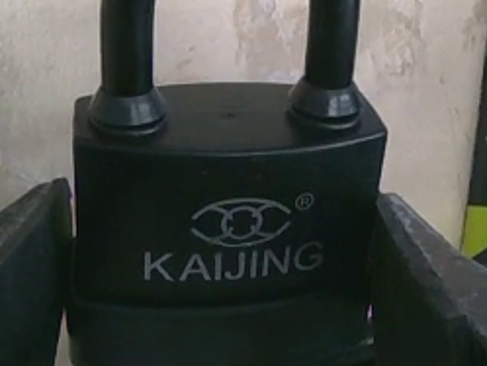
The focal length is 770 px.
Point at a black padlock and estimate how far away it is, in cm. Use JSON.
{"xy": [223, 196], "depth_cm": 12.4}
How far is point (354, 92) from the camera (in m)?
0.137
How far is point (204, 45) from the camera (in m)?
0.268
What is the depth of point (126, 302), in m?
0.129
